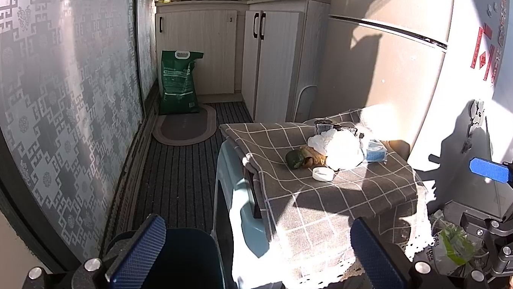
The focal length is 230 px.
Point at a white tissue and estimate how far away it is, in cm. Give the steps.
Location: (340, 147)
Opposite edges: (329, 130), (342, 169)
Span in pixels = √((342 − 329)² + (169 − 130)²) = 41 px
Actual span ≈ 6.3 cm
Distance from the camera = focal length × actual span ÷ span in pixels = 230 × 6.3 ÷ 41 = 35.3 cm
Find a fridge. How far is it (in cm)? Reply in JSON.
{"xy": [416, 25], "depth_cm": 29.6}
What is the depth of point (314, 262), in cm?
25.9
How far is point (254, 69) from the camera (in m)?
1.18
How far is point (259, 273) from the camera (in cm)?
28.5
